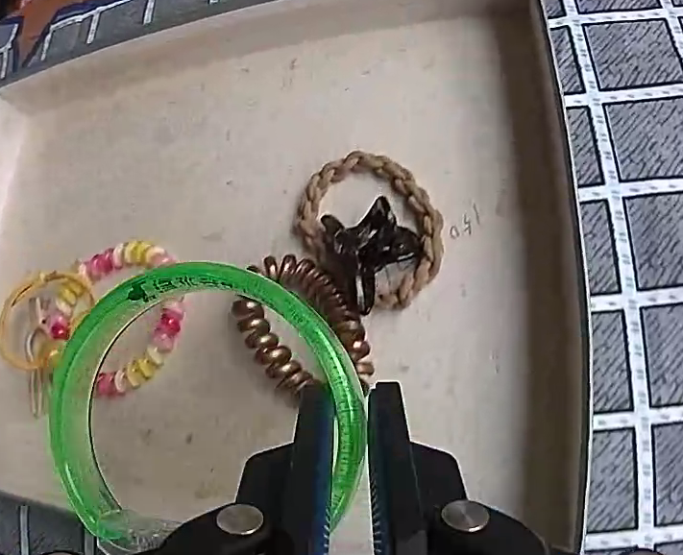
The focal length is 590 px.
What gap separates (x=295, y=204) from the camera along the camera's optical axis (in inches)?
8.86

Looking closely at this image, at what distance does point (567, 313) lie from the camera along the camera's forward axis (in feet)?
0.57

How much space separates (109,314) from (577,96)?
0.18 meters

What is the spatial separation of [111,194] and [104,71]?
0.07 meters

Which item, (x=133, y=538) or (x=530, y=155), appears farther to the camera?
(x=530, y=155)

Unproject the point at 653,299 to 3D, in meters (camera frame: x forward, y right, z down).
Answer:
(0.176, 0.103, 0.008)

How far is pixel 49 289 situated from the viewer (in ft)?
0.80

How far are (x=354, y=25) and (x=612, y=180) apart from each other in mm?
125

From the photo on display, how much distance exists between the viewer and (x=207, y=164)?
0.24 m

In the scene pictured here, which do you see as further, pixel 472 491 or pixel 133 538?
pixel 472 491

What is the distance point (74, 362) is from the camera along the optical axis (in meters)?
0.14

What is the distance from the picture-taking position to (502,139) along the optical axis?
20.6cm

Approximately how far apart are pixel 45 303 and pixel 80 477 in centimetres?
14.0

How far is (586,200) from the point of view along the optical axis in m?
0.19

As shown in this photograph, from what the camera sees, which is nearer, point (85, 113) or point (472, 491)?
point (472, 491)

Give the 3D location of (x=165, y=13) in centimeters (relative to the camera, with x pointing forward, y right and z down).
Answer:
(28.8, -9.6, -14.2)

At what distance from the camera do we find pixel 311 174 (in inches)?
8.92
